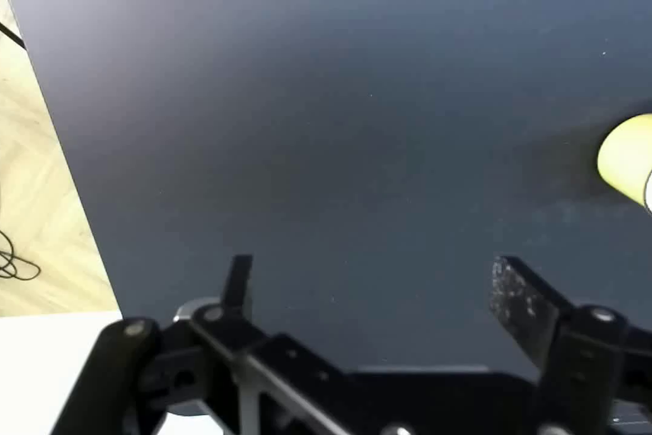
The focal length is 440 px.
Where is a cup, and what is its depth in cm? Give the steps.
Pixel: (631, 154)
Edges: (636, 116), (636, 202)
Apparent size = 202 - 116 = 86 px
Actual size ≈ 9.6 cm
Depth = focal length * actual size / apparent size = 440 * 9.6 / 86 = 49.1 cm
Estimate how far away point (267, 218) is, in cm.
54.1
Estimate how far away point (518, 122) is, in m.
0.486
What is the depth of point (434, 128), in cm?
48.9
